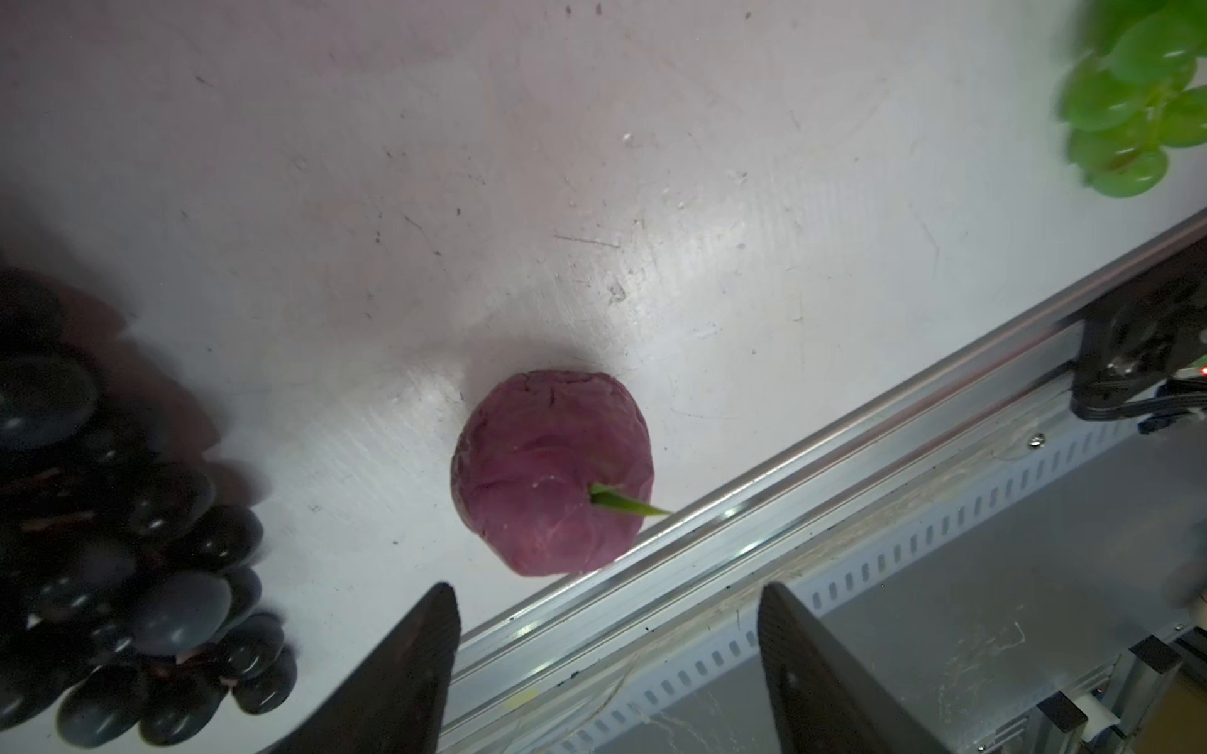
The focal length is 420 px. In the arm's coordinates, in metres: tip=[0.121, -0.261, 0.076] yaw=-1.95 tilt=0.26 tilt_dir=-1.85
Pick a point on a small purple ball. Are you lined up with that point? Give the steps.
Small purple ball: pixel (552, 474)
Spot straight below the gripper: (584, 547)
Error right in the image ≈ -0.007 m
Error up in the image ≈ 0.022 m
Image right, in the arm's axes = (cos(yaw), sin(yaw)) = (cos(-1.95), sin(-1.95)) = (-0.370, -0.929)
Image up, in the arm's axes = (-sin(yaw), cos(yaw)) = (0.929, -0.370)
Move = error right × image right + error up × image up = -0.007 × (-0.370, -0.929) + 0.022 × (0.929, -0.370) = (0.023, -0.002) m
Goal = tip + move = (0.121, -0.261) + (0.023, -0.002) = (0.144, -0.263) m
Length of the move = √(0.023² + (-0.002)²) = 0.023 m
Lined up (within 0.02 m)? 0.023 ≥ 0.02, so no
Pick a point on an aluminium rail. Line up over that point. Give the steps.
Aluminium rail: pixel (751, 523)
Spot straight below the gripper: (584, 547)
Error right in the image ≈ 0.095 m
Error up in the image ≈ -0.065 m (measured in the arm's xy plane; from this camera angle, the point appears above the landing spot)
Image right, in the arm's axes = (cos(yaw), sin(yaw)) = (cos(-1.95), sin(-1.95)) = (-0.370, -0.929)
Image up, in the arm's axes = (-sin(yaw), cos(yaw)) = (0.929, -0.370)
Move = error right × image right + error up × image up = 0.095 × (-0.370, -0.929) + (-0.065) × (0.929, -0.370) = (-0.096, -0.064) m
Goal = tip + move = (0.121, -0.261) + (-0.096, -0.064) = (0.025, -0.325) m
Length of the move = √((-0.096)² + (-0.064)²) = 0.115 m
Lined up before moving (within 0.02 m)? 0.115 ≥ 0.02, so no
